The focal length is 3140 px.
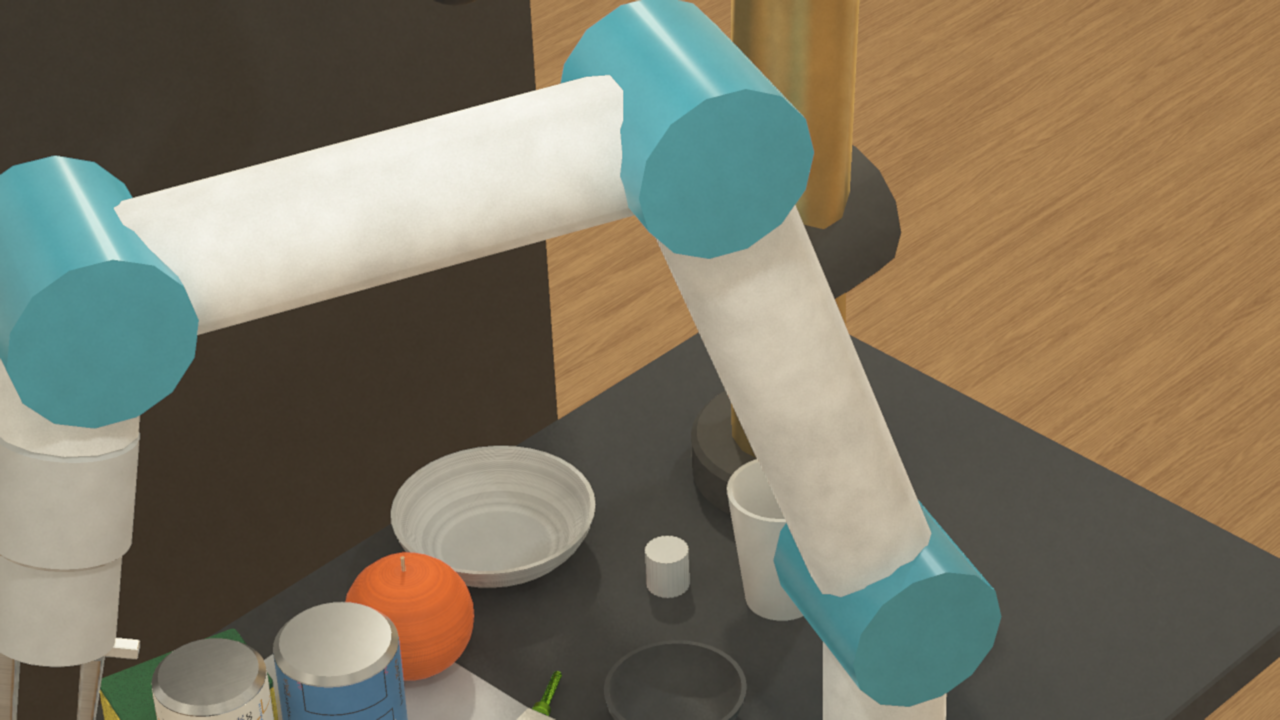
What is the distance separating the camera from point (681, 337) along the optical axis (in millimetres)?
3479

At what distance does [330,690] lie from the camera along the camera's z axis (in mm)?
1817

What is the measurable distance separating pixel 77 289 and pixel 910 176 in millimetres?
2383

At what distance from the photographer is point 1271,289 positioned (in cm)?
351.0

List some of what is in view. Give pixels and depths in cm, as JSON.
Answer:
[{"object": "bowl", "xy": [495, 513], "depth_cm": 210.4}]

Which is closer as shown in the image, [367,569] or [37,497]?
[37,497]

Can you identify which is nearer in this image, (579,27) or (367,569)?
(367,569)

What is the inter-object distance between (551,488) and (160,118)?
373 mm

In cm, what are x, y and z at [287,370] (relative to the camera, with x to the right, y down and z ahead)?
(-26.4, 0.8, 235.1)

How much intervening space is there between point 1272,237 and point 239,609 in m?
1.60

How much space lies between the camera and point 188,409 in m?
2.29

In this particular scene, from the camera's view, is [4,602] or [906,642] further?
[906,642]

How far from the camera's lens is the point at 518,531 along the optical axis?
2087 millimetres

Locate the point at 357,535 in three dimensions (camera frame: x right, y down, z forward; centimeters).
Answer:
(-22.4, 13.9, 248.7)

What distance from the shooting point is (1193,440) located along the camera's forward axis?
3.29m

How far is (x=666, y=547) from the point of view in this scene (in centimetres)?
202.9

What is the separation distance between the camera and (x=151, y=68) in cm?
213.1

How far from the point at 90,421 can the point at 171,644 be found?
0.94m
